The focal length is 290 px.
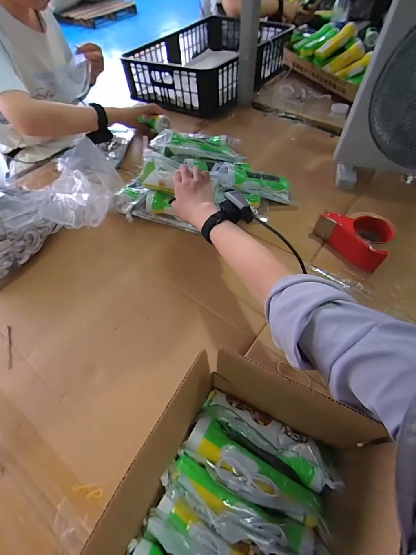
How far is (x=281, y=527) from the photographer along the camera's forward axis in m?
0.303

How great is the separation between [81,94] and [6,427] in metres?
0.897

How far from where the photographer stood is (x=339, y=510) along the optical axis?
0.293 meters

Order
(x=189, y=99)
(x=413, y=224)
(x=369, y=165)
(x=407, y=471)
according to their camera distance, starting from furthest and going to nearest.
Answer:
(x=189, y=99) > (x=413, y=224) > (x=369, y=165) > (x=407, y=471)

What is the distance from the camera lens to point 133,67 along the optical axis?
3.254ft

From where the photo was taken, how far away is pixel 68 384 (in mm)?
450

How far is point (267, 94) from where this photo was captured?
1006mm

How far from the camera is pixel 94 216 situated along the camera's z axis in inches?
24.26

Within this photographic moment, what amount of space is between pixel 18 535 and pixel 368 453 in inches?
16.41

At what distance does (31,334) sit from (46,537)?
0.942 feet

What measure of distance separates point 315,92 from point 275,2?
0.537 metres

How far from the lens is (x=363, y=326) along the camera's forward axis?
0.252 metres

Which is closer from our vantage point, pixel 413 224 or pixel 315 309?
pixel 315 309

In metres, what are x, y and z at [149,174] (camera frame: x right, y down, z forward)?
(-0.129, -0.225, 0.625)

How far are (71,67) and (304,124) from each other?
2.405ft

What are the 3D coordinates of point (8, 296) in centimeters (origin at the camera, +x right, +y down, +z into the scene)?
(-38.2, 3.5, 54.7)

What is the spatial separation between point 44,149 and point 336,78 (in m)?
0.956

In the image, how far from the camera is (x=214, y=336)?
1.615 ft

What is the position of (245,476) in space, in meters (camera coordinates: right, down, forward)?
(0.043, 0.227, 0.328)

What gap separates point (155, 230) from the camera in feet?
2.086

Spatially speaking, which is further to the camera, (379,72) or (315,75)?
(315,75)

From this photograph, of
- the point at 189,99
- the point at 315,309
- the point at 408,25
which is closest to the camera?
the point at 315,309

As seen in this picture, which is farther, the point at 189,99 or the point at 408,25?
the point at 189,99
